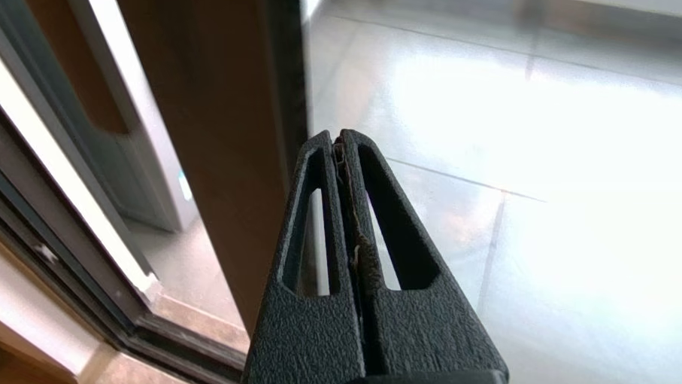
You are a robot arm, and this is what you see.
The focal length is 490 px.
3D distance between the floor track at (41,221) and the surface at (607,236):
1.16 meters
direct distance the surface at (518,281)–the surface at (622,269):
0.22 meters
depth reading for the surface at (607,236):
1.17 meters
